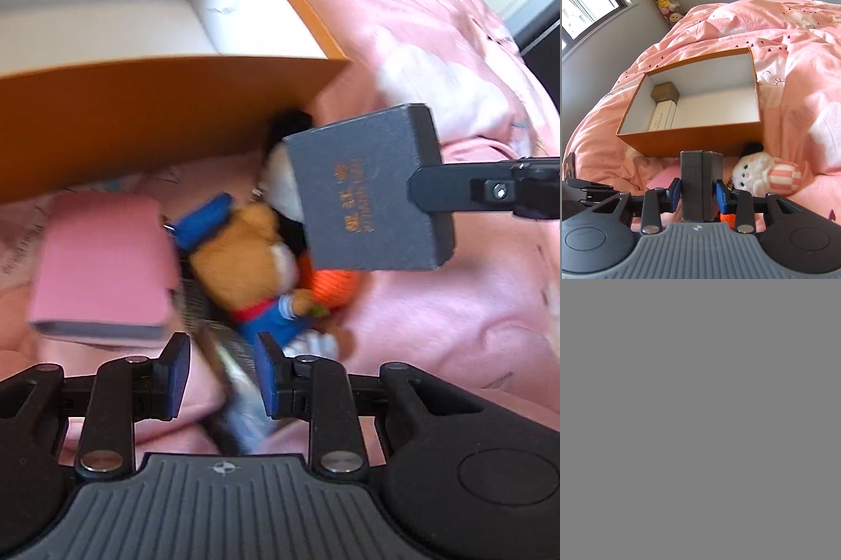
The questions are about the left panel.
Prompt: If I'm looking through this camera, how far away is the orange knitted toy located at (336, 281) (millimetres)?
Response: That's 251 mm.

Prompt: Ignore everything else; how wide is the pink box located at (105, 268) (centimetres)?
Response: About 7.8 cm.

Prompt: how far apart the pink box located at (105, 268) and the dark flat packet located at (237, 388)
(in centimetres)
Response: Just about 9.4 cm.

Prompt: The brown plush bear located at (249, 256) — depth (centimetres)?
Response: Maybe 22.6 cm.

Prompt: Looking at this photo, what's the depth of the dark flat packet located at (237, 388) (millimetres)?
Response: Maybe 206 mm.

